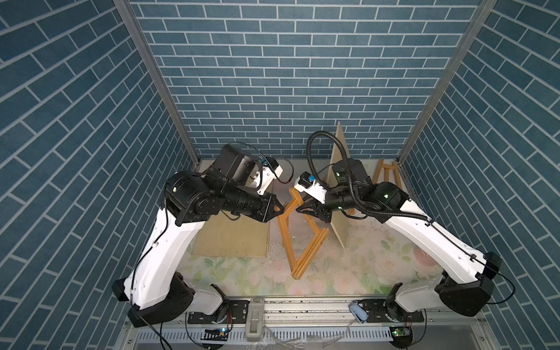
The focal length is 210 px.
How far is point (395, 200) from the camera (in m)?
0.463
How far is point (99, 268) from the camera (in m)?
0.632
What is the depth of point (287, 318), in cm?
74.5
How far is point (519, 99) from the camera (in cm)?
62.4
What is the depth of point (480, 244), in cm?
75.4
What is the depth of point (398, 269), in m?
0.863
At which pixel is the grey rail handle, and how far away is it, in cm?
(255, 318), 72.3 cm
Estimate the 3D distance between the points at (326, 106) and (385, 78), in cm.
26.9
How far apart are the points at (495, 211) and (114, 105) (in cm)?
127.5
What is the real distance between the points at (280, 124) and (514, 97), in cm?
84.9
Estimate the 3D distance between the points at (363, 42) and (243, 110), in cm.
57.5
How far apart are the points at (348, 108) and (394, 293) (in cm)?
77.6
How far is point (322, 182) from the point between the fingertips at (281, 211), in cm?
13.0
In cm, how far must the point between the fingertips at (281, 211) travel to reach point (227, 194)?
18.5
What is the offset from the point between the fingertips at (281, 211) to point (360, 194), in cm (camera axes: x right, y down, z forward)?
18.5, -5.1, -6.8
